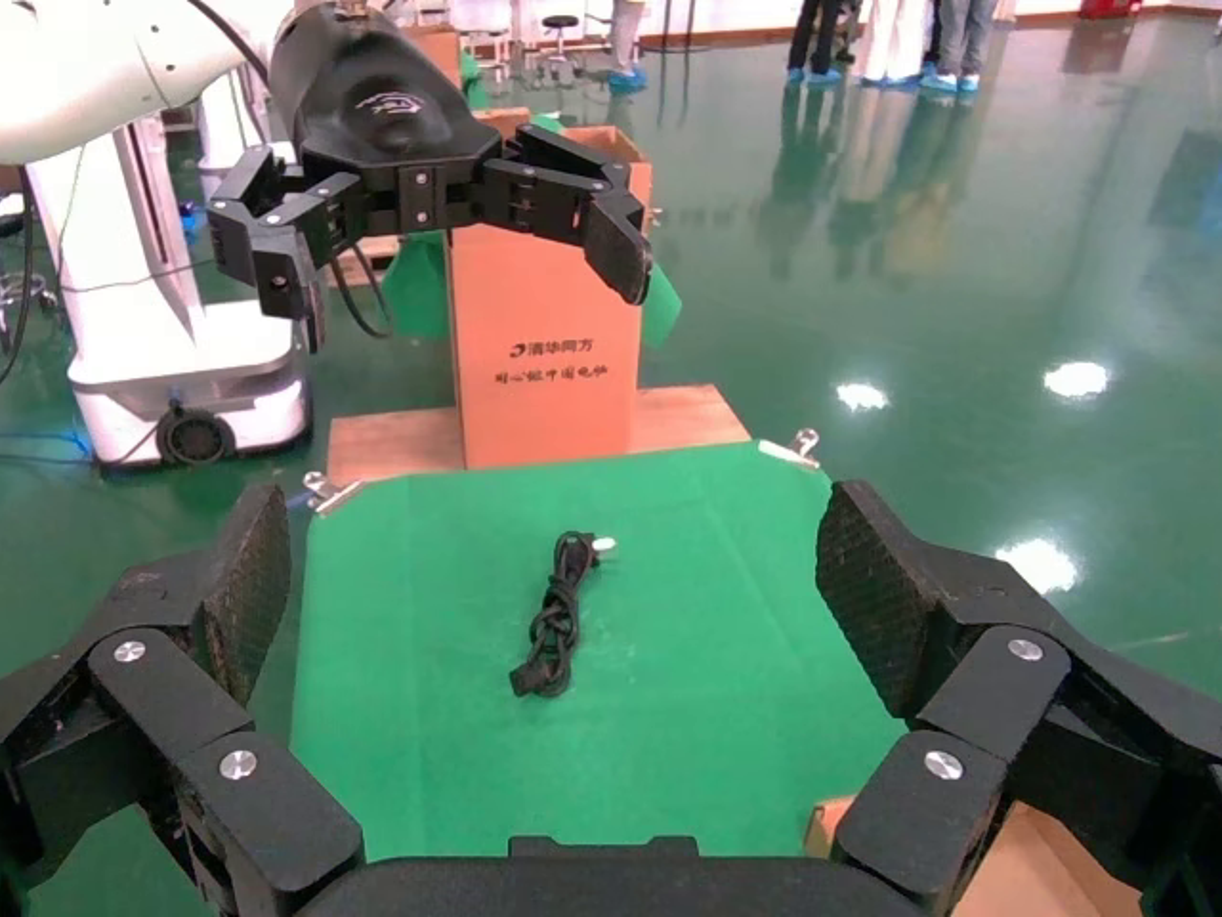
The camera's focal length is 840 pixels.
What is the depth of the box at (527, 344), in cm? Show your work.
Real span ≈ 38.6 cm
Endpoints: (454, 348), (639, 340)
Apparent span = √((639 - 454)² + (348 - 340)²) = 185 px
Distance = focal length · real span / apparent span = 840 · 38.6 / 185 = 175.3 cm
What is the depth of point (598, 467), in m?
0.968
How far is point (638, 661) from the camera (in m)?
0.725
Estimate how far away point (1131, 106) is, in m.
4.333
